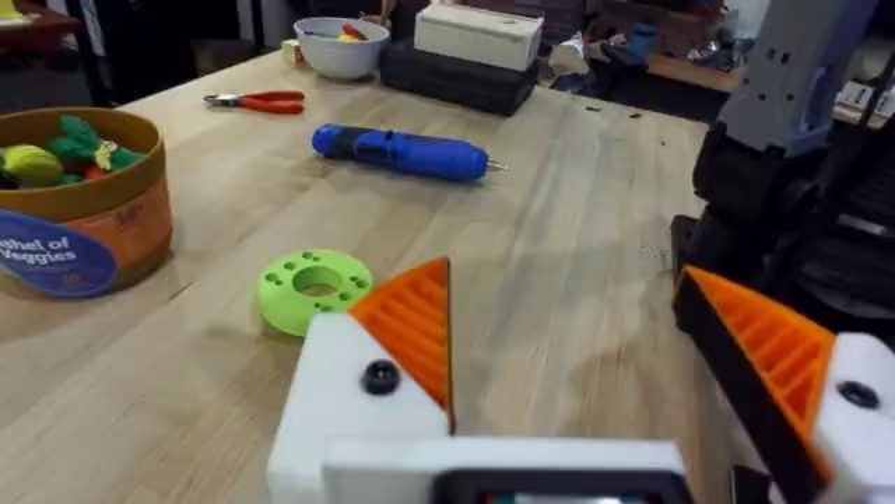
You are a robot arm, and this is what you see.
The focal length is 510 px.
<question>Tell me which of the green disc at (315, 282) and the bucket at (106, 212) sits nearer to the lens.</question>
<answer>bucket</answer>
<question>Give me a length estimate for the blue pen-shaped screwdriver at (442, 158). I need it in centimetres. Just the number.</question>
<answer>24</answer>
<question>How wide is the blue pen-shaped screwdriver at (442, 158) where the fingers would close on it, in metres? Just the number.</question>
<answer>0.04</answer>
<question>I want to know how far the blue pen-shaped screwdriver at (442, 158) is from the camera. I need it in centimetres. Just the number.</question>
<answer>57</answer>
